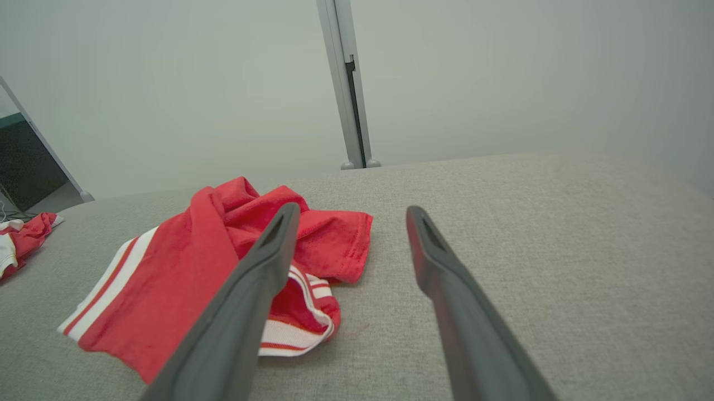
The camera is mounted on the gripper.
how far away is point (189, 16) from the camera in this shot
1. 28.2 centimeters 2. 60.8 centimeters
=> 2.
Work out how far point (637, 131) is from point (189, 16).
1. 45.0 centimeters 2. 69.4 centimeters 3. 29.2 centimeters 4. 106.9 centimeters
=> 4.
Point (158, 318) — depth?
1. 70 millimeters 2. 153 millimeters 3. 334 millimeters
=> 2.
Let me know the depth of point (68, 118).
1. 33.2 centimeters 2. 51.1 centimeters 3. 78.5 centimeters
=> 3.
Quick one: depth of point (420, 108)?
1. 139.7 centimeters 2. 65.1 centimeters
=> 2.
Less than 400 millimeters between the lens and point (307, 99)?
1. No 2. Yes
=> 1.
